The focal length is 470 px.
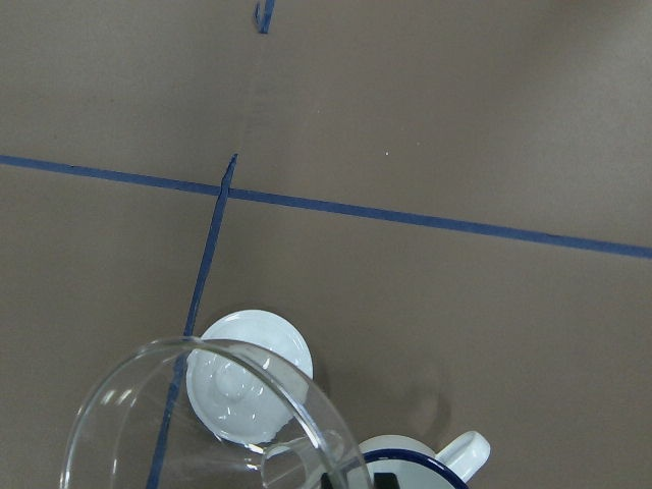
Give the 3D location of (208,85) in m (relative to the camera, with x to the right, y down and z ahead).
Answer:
(-0.121, -0.166, 0.487)

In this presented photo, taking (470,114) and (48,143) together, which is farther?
(48,143)

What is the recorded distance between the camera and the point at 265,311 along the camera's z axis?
16.89 inches

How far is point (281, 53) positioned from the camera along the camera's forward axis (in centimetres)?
48.4

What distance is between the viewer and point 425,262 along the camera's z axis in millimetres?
420

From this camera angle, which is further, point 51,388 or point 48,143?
point 48,143

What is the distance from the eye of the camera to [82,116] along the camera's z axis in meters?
0.498

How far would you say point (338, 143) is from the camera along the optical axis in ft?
1.492

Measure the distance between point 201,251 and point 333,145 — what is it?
0.532 feet

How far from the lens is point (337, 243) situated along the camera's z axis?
0.434 m

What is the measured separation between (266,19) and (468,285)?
0.339 metres

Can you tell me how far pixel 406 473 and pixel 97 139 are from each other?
43.0 centimetres

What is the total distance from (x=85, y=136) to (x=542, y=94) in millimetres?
457

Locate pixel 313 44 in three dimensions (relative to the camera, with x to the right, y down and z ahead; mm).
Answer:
(-13, -206, 482)

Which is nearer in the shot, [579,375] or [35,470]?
[579,375]

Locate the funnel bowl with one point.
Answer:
[205,409]

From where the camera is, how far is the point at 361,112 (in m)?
0.459

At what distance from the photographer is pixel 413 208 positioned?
43.2 cm
